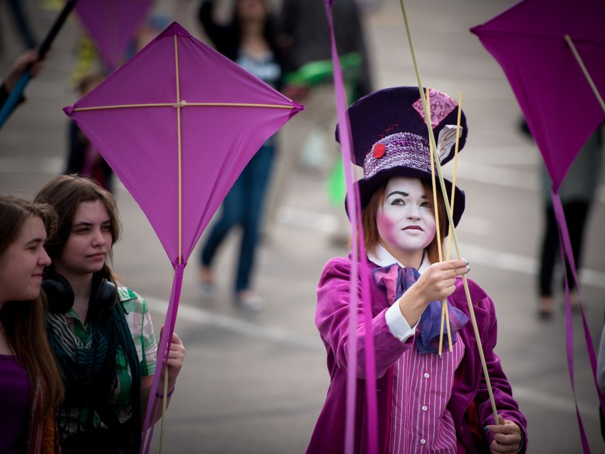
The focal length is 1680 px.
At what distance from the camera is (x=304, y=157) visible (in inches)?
843

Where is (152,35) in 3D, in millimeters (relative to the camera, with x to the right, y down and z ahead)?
(-1603, -2040, 17921)

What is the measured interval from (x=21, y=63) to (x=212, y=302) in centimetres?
612

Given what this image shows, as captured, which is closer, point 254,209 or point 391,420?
point 391,420

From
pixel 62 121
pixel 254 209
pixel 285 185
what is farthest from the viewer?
pixel 62 121

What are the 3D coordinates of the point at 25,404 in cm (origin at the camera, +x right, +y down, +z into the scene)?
(-82, 52, 498)

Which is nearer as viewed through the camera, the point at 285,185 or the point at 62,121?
the point at 285,185

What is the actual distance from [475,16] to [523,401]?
3679cm

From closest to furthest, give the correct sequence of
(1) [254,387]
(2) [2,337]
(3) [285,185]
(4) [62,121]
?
(2) [2,337] → (1) [254,387] → (3) [285,185] → (4) [62,121]

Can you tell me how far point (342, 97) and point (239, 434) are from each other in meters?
4.72

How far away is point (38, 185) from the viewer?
708 inches

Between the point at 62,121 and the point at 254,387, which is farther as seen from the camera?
the point at 62,121

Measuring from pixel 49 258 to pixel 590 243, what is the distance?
41.4ft

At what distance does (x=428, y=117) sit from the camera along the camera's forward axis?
202 inches

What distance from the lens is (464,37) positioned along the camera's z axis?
41.4 meters

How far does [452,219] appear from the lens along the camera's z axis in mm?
5586

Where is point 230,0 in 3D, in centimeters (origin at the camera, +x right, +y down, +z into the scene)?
(-185, -578, 4286)

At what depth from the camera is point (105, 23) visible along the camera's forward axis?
11.0 meters

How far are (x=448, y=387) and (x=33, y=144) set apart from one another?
16707 millimetres

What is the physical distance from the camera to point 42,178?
18635 millimetres

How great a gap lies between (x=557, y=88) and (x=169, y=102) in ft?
5.29

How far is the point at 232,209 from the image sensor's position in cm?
1301

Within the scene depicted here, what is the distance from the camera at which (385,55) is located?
36.2 metres
